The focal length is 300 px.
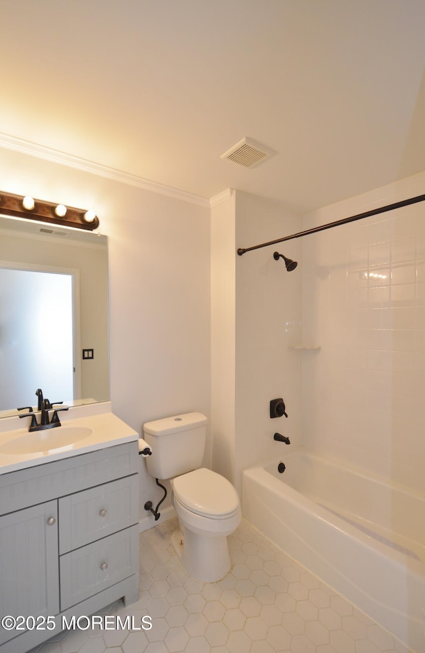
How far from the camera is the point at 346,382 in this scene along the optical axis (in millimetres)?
2314

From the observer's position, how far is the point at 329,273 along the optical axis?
242 centimetres

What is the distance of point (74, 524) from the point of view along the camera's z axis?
53.0 inches

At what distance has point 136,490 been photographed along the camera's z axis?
1.53 m

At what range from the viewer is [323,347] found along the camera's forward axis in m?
2.47

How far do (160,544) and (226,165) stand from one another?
94.3 inches

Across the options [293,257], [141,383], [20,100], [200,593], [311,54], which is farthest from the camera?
[293,257]

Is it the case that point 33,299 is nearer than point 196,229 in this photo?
Yes

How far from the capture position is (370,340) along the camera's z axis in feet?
7.09

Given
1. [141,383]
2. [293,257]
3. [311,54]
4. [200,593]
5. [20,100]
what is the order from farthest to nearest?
[293,257]
[141,383]
[200,593]
[20,100]
[311,54]

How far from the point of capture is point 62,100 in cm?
130

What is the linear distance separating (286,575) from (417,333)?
64.0 inches

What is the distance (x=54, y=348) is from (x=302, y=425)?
2.05m

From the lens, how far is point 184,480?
182cm

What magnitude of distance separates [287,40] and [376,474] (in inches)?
96.9

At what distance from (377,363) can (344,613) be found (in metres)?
1.41

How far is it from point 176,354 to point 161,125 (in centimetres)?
138

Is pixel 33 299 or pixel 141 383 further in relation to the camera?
pixel 141 383

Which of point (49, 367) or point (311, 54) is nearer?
point (311, 54)

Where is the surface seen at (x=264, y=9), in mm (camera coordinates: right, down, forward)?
(158, -956, 913)

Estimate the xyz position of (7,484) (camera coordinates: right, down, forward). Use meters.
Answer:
(-0.80, 0.62, 1.18)

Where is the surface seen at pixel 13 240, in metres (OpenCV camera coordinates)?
(-1.07, -0.46, 1.62)

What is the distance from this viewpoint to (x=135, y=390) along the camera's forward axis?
201 centimetres
